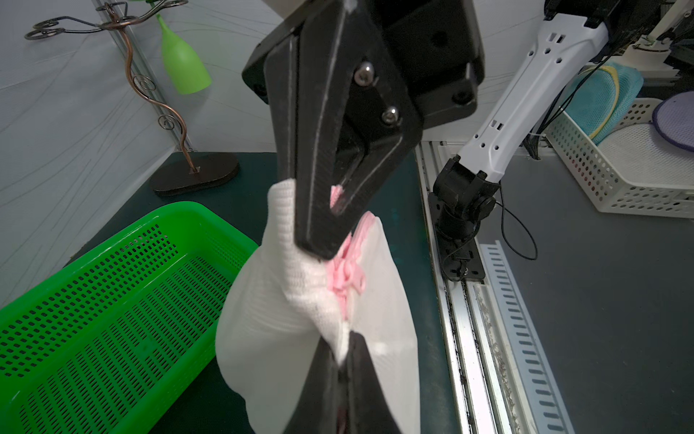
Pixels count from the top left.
[request] how far sideways is the bag located at column 297, row 297 from the tool tip
Answer in cm.
[reply] Looks like 1.5 cm to the left.
[request] Depth of the bag located at column 297, row 297 from the viewer (cm)?
[reply] Roughly 8.1 cm.
[request] The bag located at column 297, row 297 relative to the end effector axis, up/down, as seen from the wrist camera (cm)?
[reply] Just 2.7 cm up.
